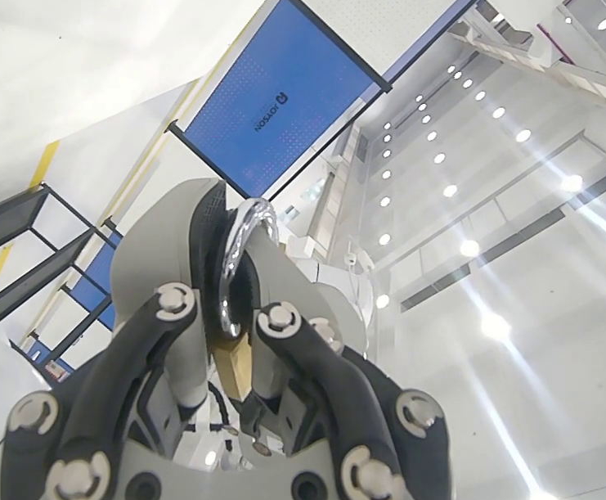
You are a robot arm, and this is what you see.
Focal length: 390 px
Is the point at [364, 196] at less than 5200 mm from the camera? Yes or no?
no
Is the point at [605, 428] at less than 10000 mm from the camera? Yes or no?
yes
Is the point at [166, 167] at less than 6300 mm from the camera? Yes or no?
yes
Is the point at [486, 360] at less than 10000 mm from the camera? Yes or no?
yes
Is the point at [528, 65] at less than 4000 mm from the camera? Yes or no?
no
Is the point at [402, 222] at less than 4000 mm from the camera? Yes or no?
no
